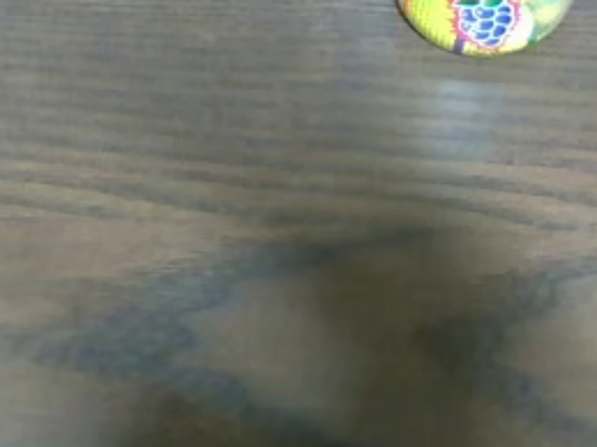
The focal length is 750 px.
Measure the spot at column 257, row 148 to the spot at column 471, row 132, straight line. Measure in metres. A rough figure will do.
It comes to 0.06m.
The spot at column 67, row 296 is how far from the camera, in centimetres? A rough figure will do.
I'd estimate 21cm.
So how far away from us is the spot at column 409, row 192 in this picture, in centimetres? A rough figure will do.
About 22cm from the camera.
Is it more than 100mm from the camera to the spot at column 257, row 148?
yep
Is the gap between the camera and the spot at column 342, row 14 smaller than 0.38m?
yep
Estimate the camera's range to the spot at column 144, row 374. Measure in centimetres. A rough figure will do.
About 20cm from the camera.
